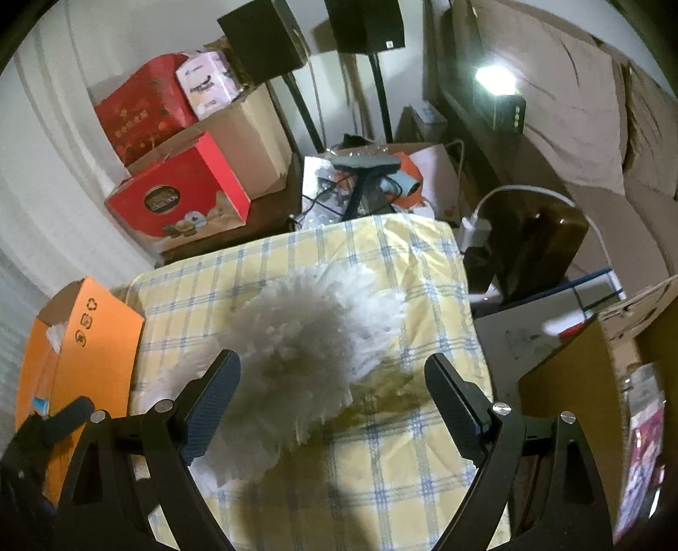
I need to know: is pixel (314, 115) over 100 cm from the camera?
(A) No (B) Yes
(A) No

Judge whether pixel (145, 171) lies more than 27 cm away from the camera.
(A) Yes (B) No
(A) Yes

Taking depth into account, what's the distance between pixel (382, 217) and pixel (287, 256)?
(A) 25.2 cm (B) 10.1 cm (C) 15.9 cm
(B) 10.1 cm

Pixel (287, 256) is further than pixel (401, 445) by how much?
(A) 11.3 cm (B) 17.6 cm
(A) 11.3 cm

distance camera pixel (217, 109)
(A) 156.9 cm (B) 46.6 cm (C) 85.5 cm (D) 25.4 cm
(B) 46.6 cm

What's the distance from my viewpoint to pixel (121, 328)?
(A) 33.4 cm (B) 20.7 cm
(B) 20.7 cm

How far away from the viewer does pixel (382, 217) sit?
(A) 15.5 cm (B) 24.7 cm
(B) 24.7 cm

